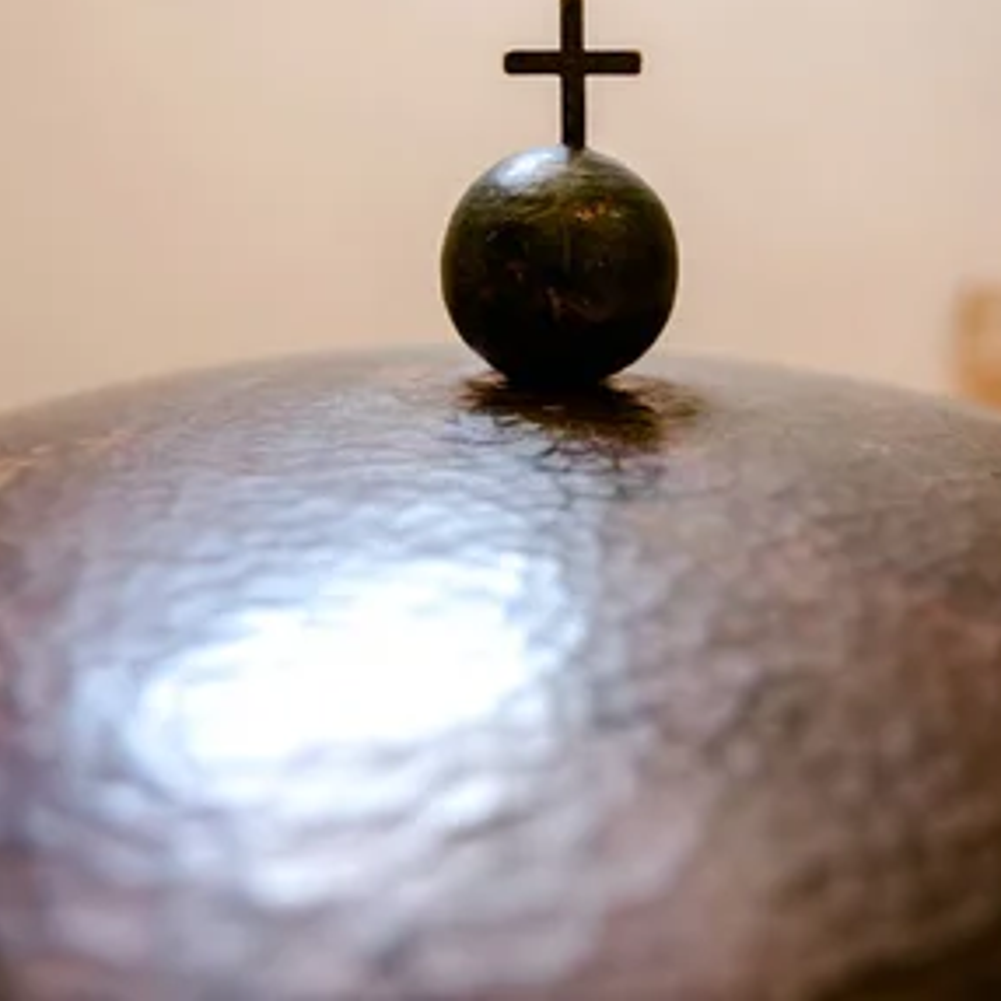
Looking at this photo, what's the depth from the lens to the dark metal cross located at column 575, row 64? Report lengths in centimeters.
75.7 cm

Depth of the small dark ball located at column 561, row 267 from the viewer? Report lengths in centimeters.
70.7 cm

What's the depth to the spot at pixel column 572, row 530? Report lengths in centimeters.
62.1 cm

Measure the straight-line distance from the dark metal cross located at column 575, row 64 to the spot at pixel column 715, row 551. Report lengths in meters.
0.185 m

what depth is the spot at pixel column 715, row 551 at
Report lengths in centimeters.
61.7 cm

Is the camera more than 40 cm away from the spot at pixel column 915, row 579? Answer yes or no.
yes

